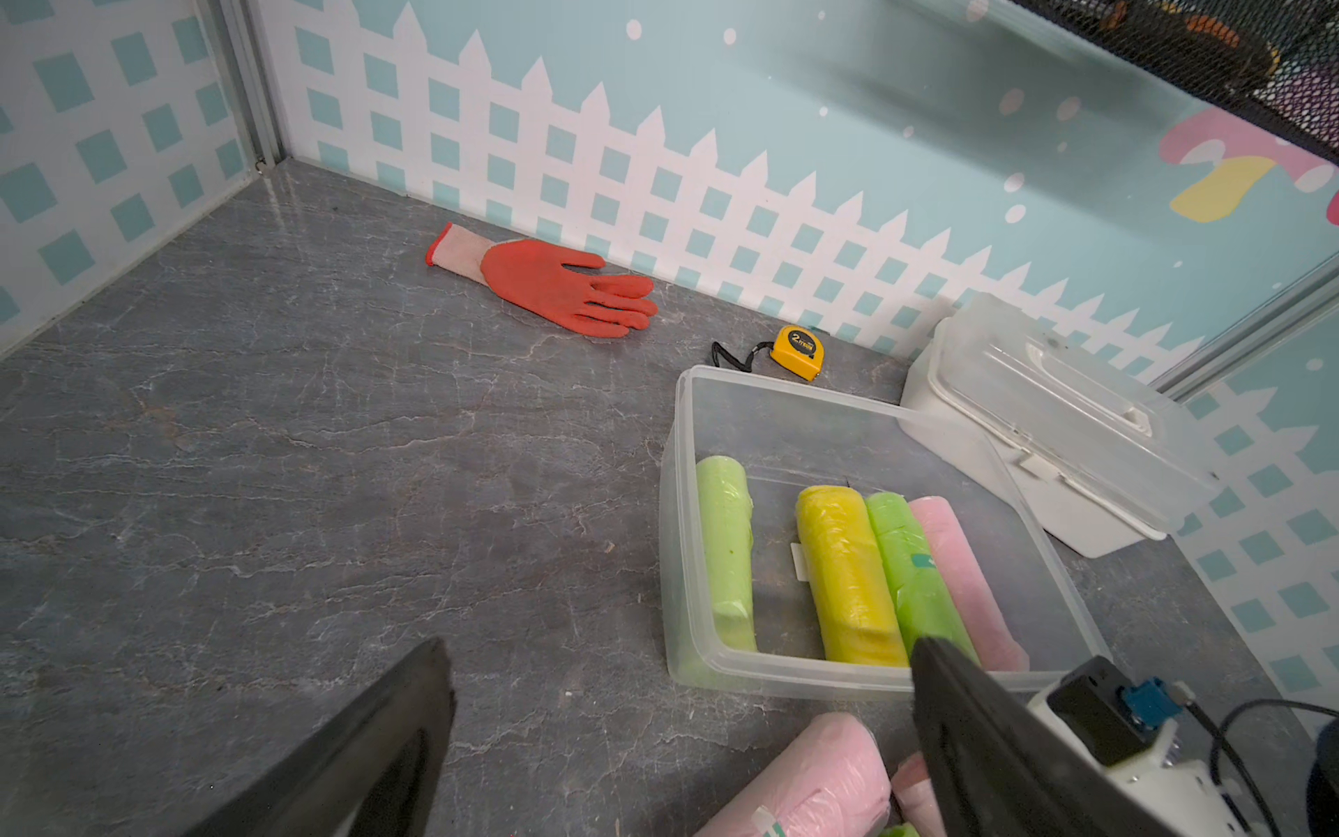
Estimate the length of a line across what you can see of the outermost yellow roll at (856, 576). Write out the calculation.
True span: about 5.2 cm
Edges: (811, 589), (883, 570)
Span in pixels = sqrt((883 - 811)^2 + (589 - 570)^2) = 74 px
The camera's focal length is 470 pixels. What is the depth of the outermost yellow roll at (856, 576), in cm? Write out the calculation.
Distance = focal length * true span / span in pixels = 470 * 5.2 / 74 = 33.0 cm
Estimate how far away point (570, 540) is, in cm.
33.4
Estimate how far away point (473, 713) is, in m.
0.257
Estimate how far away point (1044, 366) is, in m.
0.476
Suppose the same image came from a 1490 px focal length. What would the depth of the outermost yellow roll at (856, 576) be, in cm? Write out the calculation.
Distance = focal length * true span / span in pixels = 1490 * 5.2 / 74 = 104.7 cm
